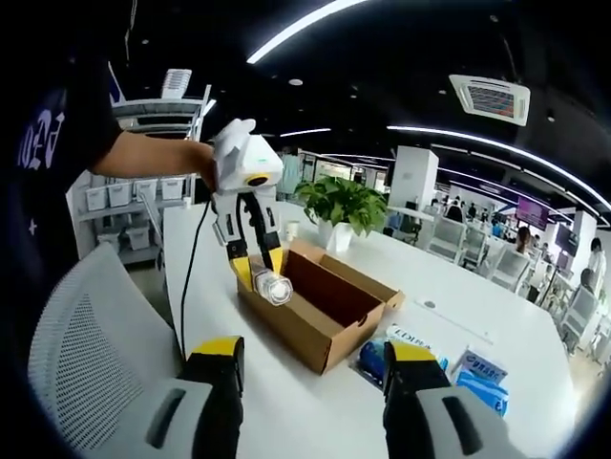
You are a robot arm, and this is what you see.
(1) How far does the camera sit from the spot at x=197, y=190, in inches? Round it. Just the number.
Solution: 90
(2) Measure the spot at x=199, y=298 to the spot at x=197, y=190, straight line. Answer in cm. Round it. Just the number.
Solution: 244
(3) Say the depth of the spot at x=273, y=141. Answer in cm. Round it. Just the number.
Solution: 576
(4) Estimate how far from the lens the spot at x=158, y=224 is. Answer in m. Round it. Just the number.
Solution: 0.82
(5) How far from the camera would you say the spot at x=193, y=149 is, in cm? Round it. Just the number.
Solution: 21
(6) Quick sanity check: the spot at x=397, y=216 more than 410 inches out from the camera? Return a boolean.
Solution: False
